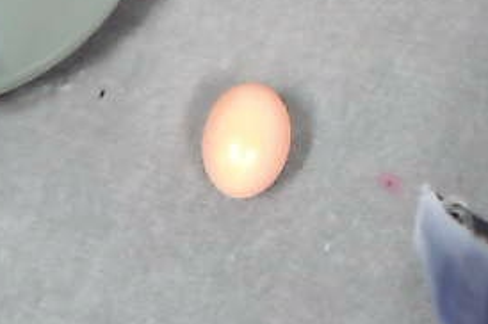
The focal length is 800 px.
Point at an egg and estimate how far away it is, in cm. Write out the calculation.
Location: (246, 137)
Edges: (232, 197), (260, 84)
Apparent size = √((260 − 232)² + (197 − 84)²) = 116 px
Real size ≈ 5.6 cm
Distance from the camera = focal length × real size ÷ apparent size = 800 × 5.6 ÷ 116 = 38.6 cm
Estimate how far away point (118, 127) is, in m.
0.433
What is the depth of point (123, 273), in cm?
39.4
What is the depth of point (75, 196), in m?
0.418
